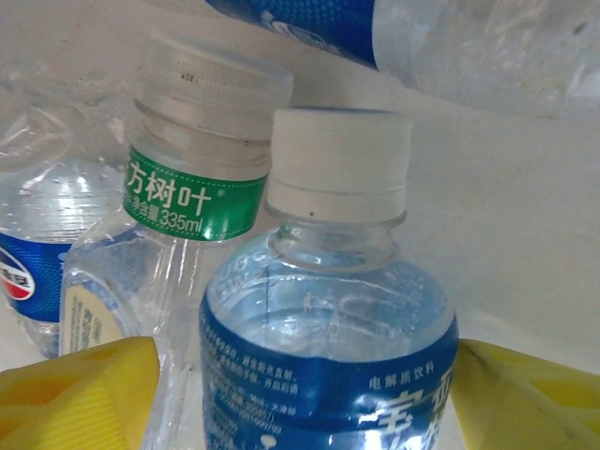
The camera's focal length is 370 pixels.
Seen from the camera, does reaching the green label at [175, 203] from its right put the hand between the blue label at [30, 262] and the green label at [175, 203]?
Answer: No
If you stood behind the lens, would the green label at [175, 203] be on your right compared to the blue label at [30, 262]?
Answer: Yes
